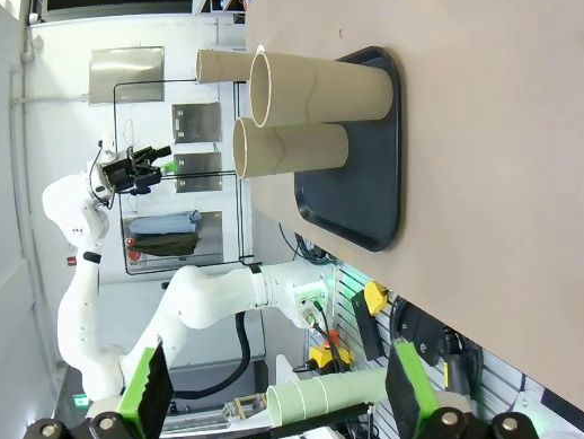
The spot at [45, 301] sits 398.7 cm from the camera.
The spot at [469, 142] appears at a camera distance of 36.4 cm.
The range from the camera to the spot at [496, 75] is 31.8 cm.
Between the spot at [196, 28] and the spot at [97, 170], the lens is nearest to the spot at [97, 170].
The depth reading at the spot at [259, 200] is 108.3 cm.
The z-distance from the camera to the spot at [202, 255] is 431.3 cm.
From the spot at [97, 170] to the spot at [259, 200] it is 42.6 cm.
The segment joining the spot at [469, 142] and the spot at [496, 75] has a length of 7.2 cm.
